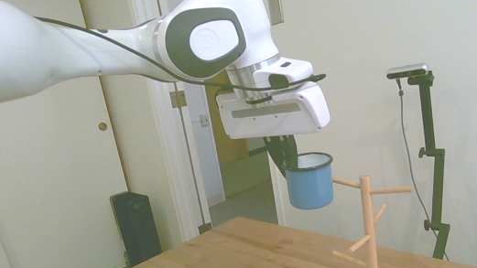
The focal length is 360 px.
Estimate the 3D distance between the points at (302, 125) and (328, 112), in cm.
4.5
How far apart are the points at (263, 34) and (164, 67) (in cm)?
14.8
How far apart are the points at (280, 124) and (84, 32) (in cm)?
29.9
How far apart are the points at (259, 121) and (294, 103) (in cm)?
7.8
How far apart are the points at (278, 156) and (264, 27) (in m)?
0.214
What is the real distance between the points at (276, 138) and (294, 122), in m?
0.058
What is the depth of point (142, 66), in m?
0.543
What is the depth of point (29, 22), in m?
0.382
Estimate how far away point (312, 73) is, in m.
0.556
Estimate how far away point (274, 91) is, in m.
0.541
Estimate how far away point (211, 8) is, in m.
0.470
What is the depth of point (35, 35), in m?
0.382
